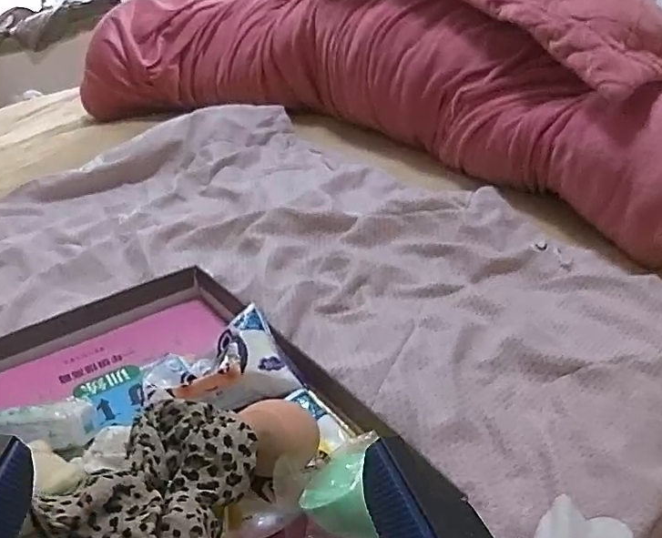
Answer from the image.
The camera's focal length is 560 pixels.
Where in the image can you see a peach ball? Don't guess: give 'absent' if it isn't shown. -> 280,432
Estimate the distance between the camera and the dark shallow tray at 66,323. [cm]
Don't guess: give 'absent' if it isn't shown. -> It's roughly 40.0 cm from the lens.
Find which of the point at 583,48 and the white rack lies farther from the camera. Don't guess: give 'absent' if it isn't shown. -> absent
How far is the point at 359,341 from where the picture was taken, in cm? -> That's 39.3 cm.
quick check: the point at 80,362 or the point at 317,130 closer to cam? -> The point at 80,362 is closer.
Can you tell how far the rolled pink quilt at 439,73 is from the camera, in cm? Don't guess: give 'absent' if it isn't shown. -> About 64.8 cm.
